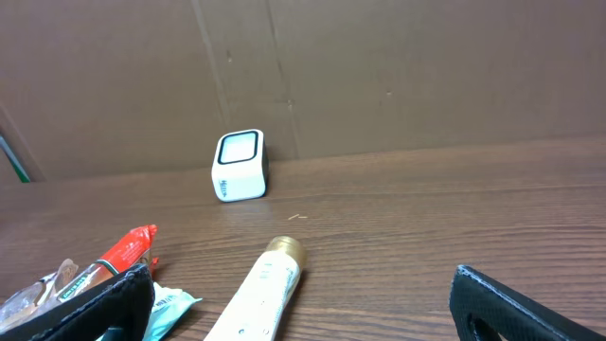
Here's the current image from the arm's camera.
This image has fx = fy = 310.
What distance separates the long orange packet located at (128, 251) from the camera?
35.8 cm
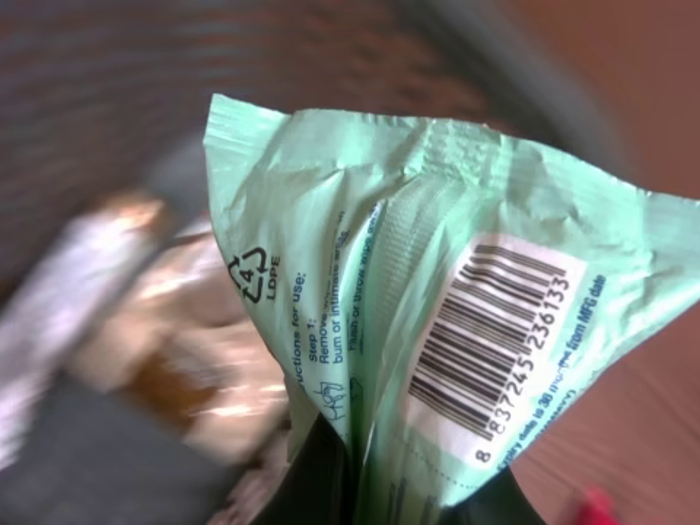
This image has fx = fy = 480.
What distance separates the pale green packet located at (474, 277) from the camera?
6.1 cm
